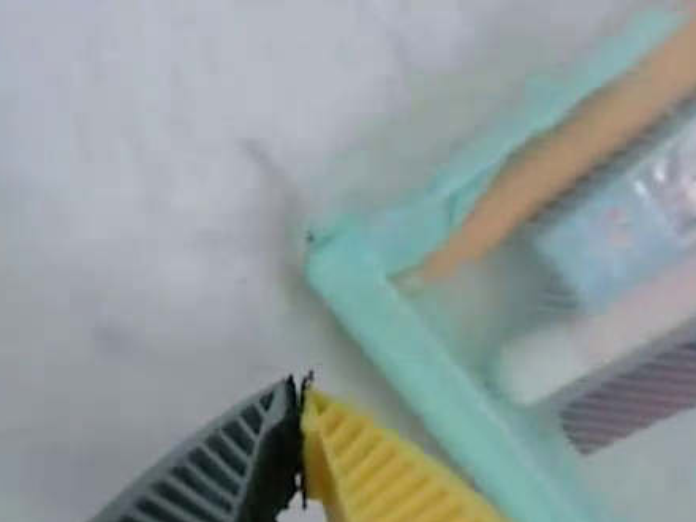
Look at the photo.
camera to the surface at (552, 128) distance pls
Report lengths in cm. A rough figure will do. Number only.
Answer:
13
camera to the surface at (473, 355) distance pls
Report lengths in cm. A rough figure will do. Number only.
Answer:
14
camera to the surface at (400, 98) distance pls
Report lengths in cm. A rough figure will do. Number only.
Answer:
13
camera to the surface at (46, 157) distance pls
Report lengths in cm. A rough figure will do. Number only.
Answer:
13
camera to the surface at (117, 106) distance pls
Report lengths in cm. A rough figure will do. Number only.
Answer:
13
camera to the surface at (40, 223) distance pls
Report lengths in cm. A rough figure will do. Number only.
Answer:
14
